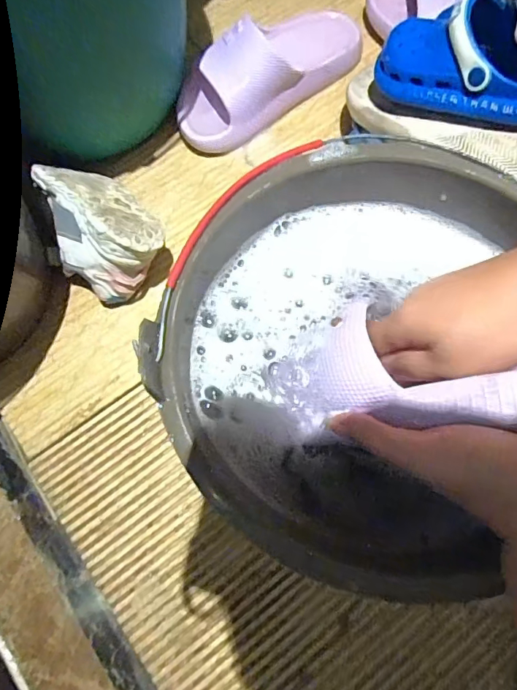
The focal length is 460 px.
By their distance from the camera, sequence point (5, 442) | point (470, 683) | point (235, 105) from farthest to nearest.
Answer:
1. point (235, 105)
2. point (5, 442)
3. point (470, 683)

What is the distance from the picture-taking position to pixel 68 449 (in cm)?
42.5

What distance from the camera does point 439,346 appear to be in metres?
0.266

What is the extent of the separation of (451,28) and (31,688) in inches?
24.79

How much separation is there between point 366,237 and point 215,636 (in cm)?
33.7

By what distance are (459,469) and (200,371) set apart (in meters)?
0.160

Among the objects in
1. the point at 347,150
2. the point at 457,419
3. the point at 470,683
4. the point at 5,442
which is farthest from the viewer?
the point at 5,442

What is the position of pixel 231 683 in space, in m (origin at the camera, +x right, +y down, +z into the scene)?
(-0.021, 0.267, 0.367)

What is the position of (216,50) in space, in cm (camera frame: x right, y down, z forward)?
(-4.4, -31.1, 49.1)

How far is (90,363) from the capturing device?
1.486 ft

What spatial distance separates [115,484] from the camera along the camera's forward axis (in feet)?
1.365

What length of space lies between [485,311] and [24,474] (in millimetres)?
410

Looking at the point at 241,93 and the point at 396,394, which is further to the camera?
the point at 241,93

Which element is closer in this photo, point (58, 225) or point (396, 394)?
point (396, 394)

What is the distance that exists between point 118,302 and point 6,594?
0.905 feet

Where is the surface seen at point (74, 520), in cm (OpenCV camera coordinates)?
(-16.1, 15.3, 40.7)

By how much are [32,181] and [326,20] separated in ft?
1.245

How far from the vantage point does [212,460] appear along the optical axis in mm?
290

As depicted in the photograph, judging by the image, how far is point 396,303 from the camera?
1.115 ft

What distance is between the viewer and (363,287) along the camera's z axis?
1.082 feet

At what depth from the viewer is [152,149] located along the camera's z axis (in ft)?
1.725

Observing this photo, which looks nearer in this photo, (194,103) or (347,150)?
(347,150)

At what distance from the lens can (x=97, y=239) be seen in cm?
40.5
